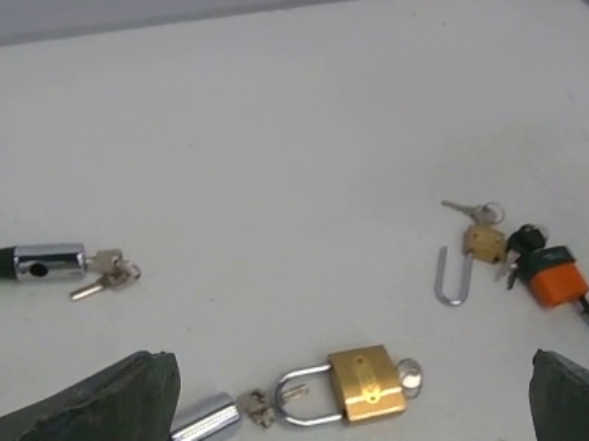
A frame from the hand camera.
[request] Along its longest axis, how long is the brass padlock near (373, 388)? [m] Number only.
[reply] 0.100
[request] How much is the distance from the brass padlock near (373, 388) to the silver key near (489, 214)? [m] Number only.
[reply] 0.206
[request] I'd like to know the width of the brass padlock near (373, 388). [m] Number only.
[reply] 0.046
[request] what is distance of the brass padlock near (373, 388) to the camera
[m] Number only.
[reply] 0.384
